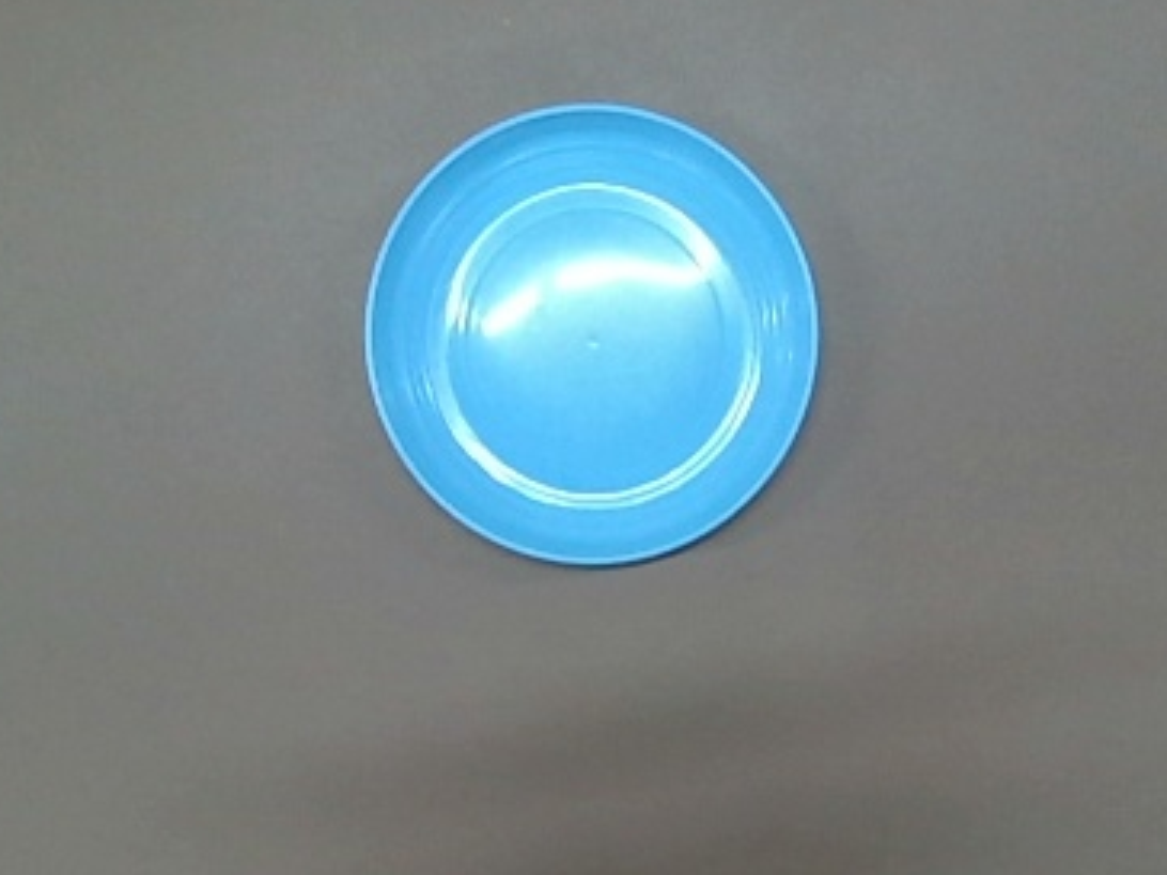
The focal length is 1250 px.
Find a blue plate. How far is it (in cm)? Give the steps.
Location: (594, 299)
Edges: (591, 107), (591, 562)
Span in pixels = 562 - 107 = 455 px
Actual span: about 19.7 cm
Depth = focal length * actual span / span in pixels = 1250 * 19.7 / 455 = 54.1 cm
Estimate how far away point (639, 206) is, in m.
0.549
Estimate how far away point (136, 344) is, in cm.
56.4
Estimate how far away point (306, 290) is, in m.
0.560
